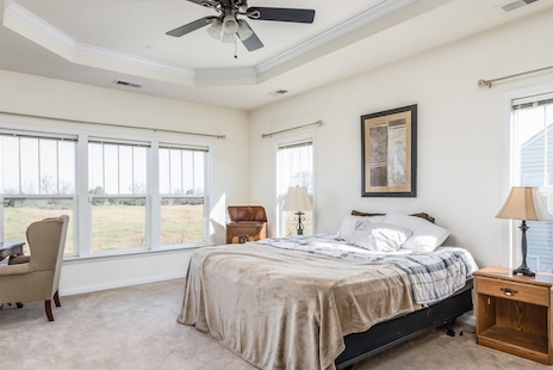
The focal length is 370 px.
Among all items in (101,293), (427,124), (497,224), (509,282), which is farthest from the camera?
(101,293)

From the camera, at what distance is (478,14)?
3044 mm

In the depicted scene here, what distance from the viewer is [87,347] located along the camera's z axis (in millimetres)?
2962

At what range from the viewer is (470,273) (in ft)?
10.2

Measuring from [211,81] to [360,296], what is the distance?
373cm

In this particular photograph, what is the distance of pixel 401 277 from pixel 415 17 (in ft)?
6.97

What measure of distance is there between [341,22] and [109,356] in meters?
3.54

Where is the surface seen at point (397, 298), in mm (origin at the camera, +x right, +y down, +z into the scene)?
(814, 766, 2431)

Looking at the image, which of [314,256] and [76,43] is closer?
[314,256]

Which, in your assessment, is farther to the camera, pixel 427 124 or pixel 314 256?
pixel 427 124

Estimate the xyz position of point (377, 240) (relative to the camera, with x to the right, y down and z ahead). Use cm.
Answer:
(93, 51, 337)

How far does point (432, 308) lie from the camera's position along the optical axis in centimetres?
284

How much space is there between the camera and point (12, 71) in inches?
175

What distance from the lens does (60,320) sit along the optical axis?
365 cm

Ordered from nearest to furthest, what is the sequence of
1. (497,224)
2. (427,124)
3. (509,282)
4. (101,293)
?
(509,282) → (497,224) → (427,124) → (101,293)

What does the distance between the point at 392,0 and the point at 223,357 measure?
321 centimetres

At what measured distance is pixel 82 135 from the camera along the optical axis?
4893 mm

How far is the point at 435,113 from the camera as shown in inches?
148

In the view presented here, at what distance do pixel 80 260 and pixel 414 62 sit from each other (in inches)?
183

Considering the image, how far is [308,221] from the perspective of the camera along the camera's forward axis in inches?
207

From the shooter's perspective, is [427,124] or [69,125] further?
[69,125]

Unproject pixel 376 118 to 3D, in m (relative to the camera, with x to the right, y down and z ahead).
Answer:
(1.15, -0.76, 4.29)

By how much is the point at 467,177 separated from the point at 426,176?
432mm
